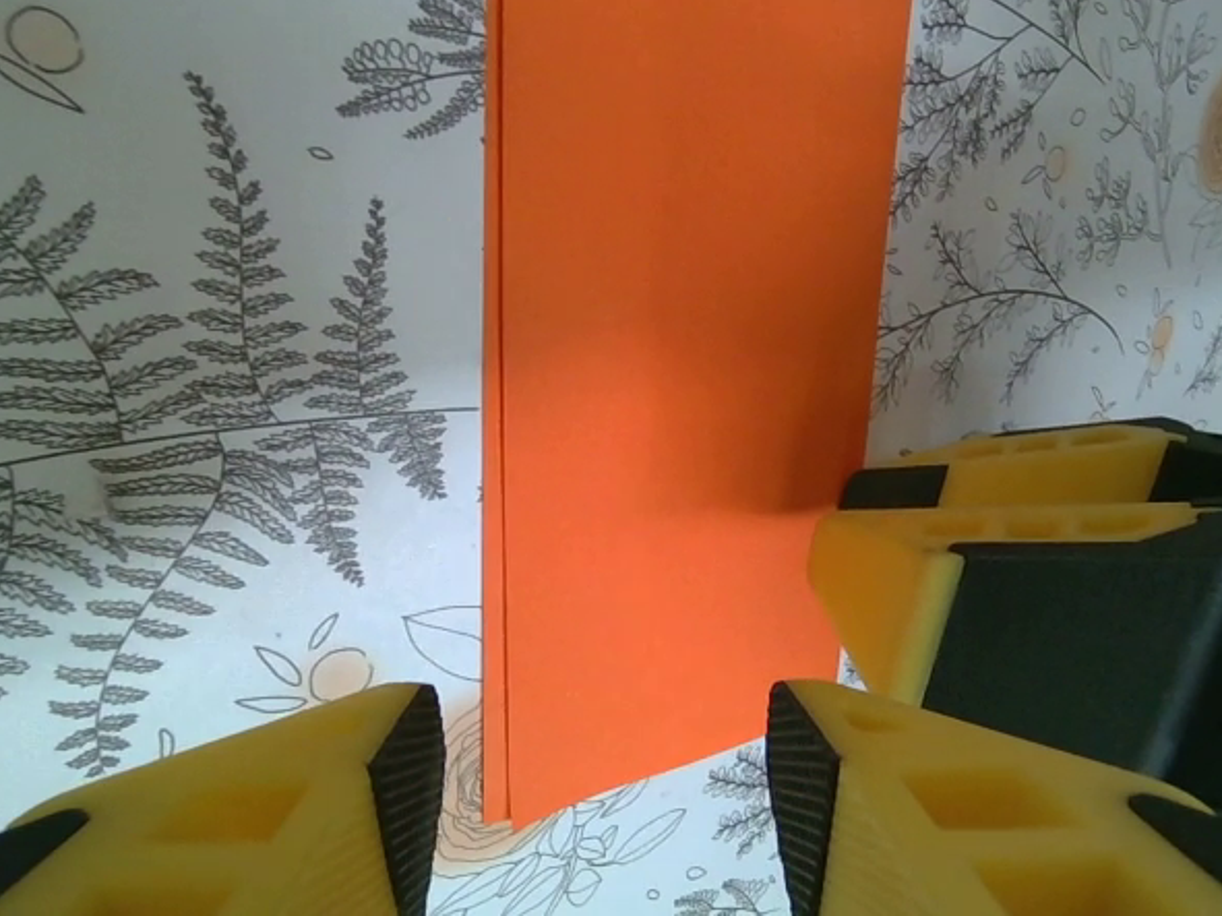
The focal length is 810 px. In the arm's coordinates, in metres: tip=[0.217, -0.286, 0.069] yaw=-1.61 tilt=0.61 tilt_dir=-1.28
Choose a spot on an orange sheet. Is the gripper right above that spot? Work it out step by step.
Orange sheet: pixel (695, 79)
Going straight down, the gripper lands at: (423, 554)
Gap right in the image ≈ 0.056 m
Gap up in the image ≈ 0.079 m
Image right, in the arm's axes = (cos(yaw), sin(yaw)) = (cos(-1.61), sin(-1.61)) = (-0.039, -0.999)
Image up, in the arm's axes = (-sin(yaw), cos(yaw)) = (0.999, -0.039)
Move = gap right * image right + gap up * image up = 0.056 * (-0.039, -0.999) + 0.079 * (0.999, -0.039) = (0.077, -0.059) m
Target = tip + move = (0.217, -0.286) + (0.077, -0.059) = (0.294, -0.345) m
Distance to move = sqrt(0.077^2 + (-0.059)^2) = 0.097 m
Lined up (within 0.02 m)? 0.097 >= 0.02, so no
